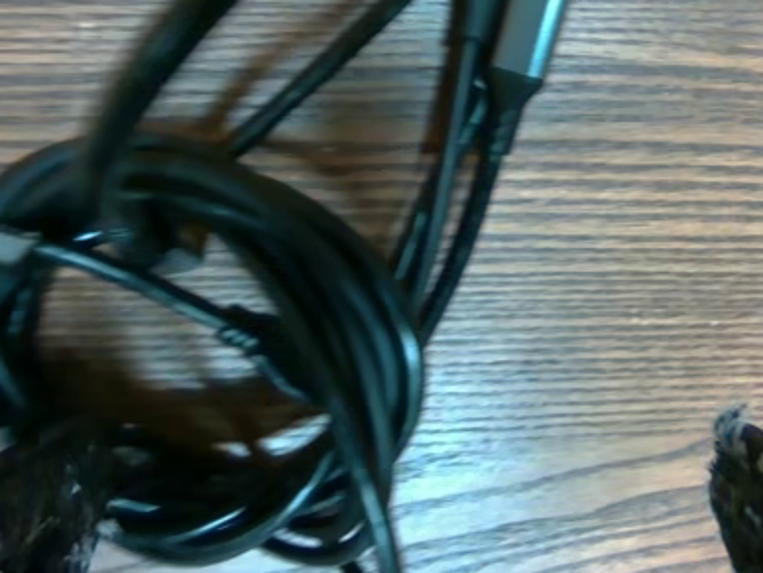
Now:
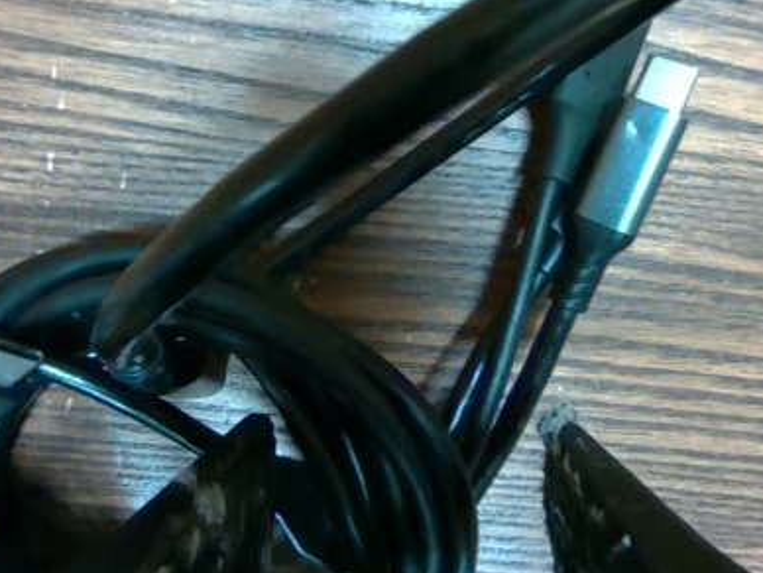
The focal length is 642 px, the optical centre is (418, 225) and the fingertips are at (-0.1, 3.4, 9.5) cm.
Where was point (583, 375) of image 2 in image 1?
[582, 176]
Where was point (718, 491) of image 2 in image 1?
[711, 270]
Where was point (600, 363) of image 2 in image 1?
[597, 164]
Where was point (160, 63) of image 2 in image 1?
out of view
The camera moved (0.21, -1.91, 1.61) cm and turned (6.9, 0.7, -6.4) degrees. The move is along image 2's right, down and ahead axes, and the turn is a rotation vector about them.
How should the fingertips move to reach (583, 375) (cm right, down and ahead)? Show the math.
In image 1: (582, 176)
Lens distortion: small
Corrected for the turn = (582, 176) rotated by (-6.9, -0.7, 6.4) degrees = (574, 271)
Disparity in y = 271 - 375 = -104 px
Pixels from centre = 271 - 225 = 46 px
Depth = (focal length * move down - pixels from centre * move ahead) / disparity = (642 * (-1.91) - 46 * 1.61) / (-104) = (-1226.22 - 74.06) / (-104) = -1300.28 / (-104) = 12.5 cm
Right of the camera = (x - centre x) * depth / focal length = (583 - 418) * 12.5 / 642 = 3.2 cm
Down from the camera = (y - centre y) * depth / focal length = (375 - 225) * 12.5 / 642 = 2.9 cm
From the fingertips = (right, down, depth) - fingertips = (3.2, 2.9, 12.5) - (-0.1, 3.4, 9.5) = (3.3, -0.5, 3.0) cm
Between the fingers? no
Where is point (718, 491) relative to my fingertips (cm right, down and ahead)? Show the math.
In image 1: (711, 270)
Lens distortion: small
Corrected for the turn = (711, 270) rotated by (-6.9, -0.7, 6.4) degrees = (696, 381)
Disparity in y = 381 - 491 = -110 px
Pixels from centre = 381 - 225 = 156 px
Depth = (focal length * move down - pixels from centre * move ahead) / disparity = (642 * (-1.91) - 156 * 1.61) / (-110) = (-1226.22 - 251.16) / (-110) = -1477.38 / (-110) = 13.4 cm
Right of the camera = (x - centre x) * depth / focal length = (718 - 418) * 13.4 / 642 = 6.3 cm
Down from the camera = (y - centre y) * depth / focal length = (491 - 225) * 13.4 / 642 = 5.6 cm
From the fingertips = (right, down, depth) - fingertips = (6.3, 5.6, 13.4) - (-0.1, 3.4, 9.5) = (6.4, 2.2, 3.9) cm
Between the fingers? no
